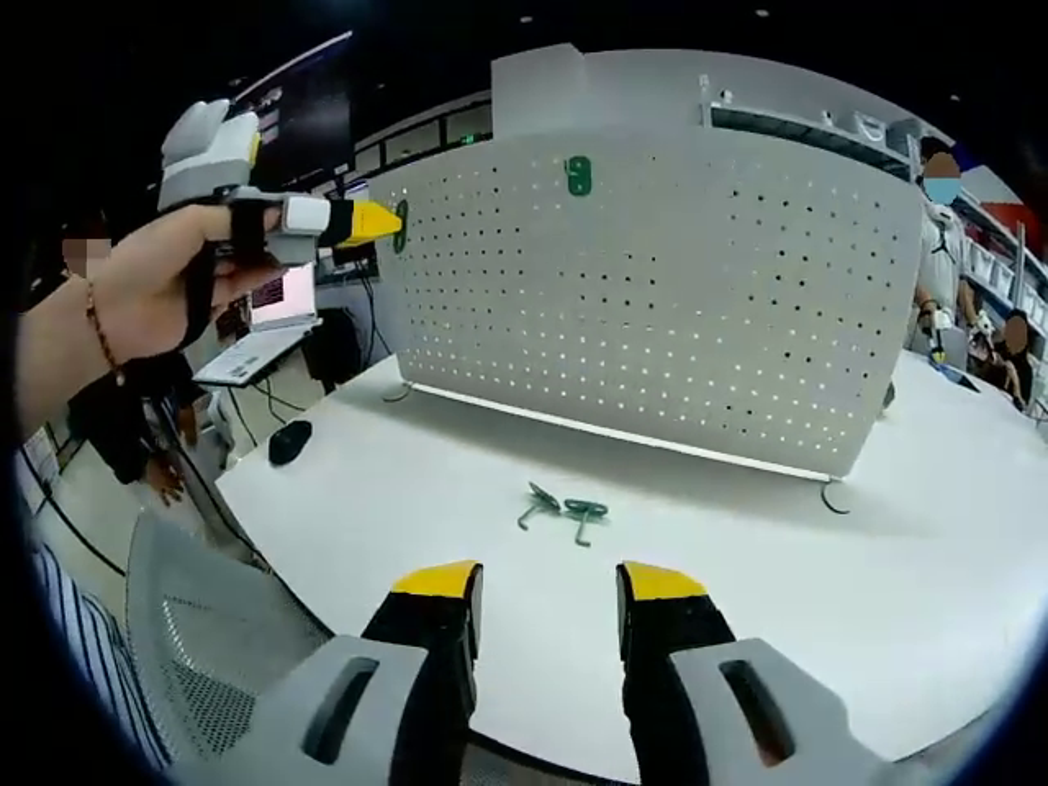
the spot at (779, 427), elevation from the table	6.3 cm.
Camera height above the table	27.8 cm.
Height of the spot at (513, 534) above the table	0.0 cm.
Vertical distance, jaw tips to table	16.3 cm.
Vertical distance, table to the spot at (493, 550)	0.0 cm.
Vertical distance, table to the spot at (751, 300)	20.0 cm.
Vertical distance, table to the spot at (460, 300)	16.5 cm.
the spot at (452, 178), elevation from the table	33.4 cm.
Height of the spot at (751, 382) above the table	11.2 cm.
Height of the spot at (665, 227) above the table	26.2 cm.
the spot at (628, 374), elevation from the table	9.3 cm.
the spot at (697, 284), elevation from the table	20.8 cm.
